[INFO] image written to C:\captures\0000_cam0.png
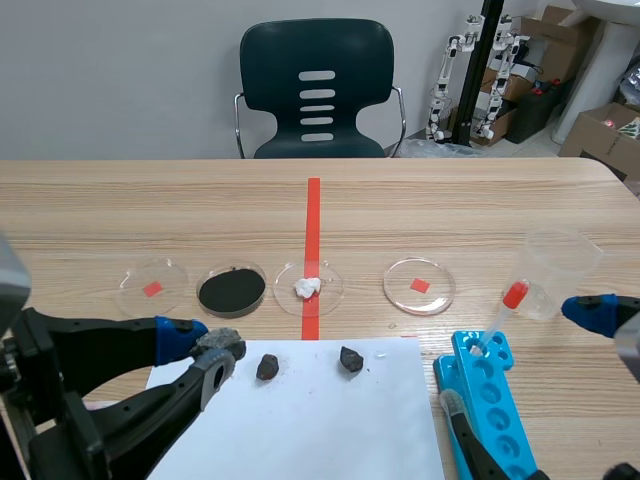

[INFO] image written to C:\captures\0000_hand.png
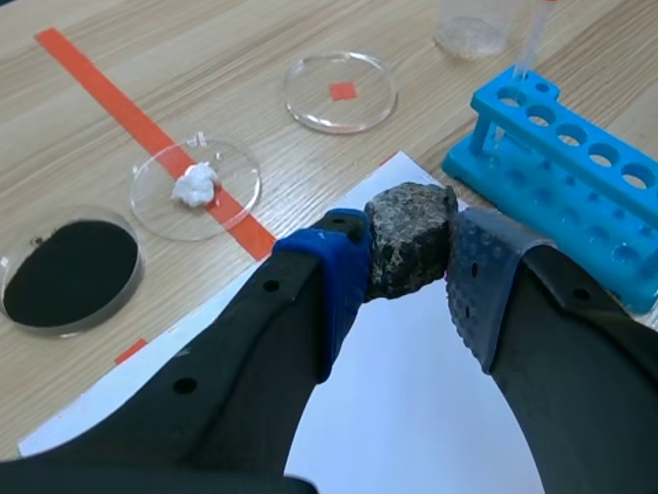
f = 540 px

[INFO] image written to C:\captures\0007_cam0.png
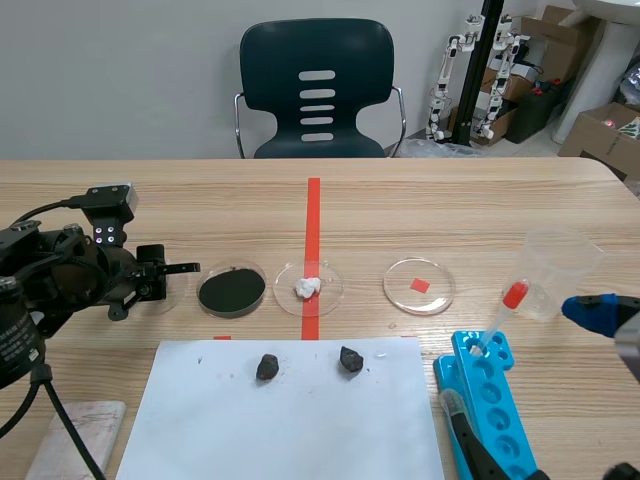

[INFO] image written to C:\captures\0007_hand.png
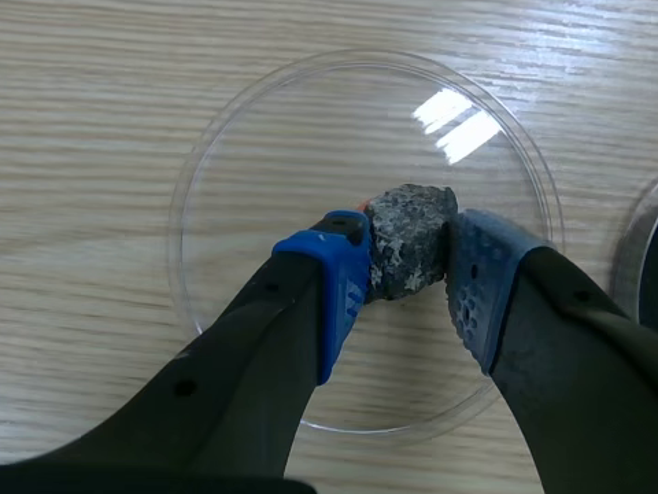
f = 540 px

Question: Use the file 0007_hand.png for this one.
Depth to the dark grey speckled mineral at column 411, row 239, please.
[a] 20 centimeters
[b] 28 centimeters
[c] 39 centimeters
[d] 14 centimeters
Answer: [d]

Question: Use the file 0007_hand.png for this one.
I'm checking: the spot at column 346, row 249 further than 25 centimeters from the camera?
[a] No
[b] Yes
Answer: [a]

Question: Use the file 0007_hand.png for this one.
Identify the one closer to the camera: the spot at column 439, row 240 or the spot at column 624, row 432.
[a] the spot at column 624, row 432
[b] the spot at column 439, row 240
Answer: [a]

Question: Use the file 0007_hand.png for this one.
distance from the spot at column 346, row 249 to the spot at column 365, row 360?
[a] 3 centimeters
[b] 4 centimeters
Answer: [a]

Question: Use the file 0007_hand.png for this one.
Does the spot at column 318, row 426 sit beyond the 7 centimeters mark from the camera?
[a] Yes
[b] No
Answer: [a]

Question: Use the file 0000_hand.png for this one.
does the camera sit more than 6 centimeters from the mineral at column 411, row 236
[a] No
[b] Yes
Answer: [b]

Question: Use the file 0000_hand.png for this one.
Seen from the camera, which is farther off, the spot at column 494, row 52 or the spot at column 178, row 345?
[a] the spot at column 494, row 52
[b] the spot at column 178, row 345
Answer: [a]

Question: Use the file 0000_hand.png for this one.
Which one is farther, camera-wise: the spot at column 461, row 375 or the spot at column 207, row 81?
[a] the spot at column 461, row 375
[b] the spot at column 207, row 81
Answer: [b]

